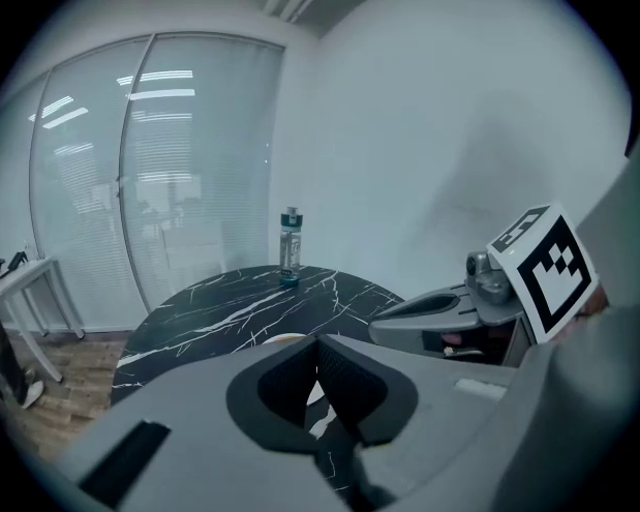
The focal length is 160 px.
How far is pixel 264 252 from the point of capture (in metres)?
1.242

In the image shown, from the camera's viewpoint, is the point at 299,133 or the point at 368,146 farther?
the point at 299,133

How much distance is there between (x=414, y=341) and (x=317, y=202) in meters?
0.888

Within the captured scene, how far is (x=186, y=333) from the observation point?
0.894ft

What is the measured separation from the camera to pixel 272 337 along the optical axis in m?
0.303

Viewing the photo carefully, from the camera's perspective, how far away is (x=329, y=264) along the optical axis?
2.998 ft

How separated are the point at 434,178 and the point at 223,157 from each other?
3.883 feet

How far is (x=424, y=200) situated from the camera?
1.603 feet

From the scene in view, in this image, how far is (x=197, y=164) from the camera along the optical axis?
0.744m

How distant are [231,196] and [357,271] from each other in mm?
946

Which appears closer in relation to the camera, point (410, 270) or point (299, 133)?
point (410, 270)

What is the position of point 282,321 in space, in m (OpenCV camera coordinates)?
(-0.093, 0.164, 0.369)

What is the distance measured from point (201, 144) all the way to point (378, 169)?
3.528 ft

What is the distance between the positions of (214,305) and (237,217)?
795 millimetres

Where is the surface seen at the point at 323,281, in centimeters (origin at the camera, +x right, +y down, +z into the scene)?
(1.2, 9.8, 58.6)

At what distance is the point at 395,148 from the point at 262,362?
0.769 metres

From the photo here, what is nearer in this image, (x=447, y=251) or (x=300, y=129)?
(x=447, y=251)

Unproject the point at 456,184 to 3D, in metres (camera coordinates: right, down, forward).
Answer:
(0.450, -0.235, 0.390)

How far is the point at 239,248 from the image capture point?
1.063 m

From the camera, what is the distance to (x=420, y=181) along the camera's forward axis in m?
0.488

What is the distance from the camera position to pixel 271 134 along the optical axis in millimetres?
1004

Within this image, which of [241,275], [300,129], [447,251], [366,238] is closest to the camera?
[447,251]

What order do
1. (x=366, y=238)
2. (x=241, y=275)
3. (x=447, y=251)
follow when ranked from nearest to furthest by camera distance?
(x=447, y=251) → (x=241, y=275) → (x=366, y=238)
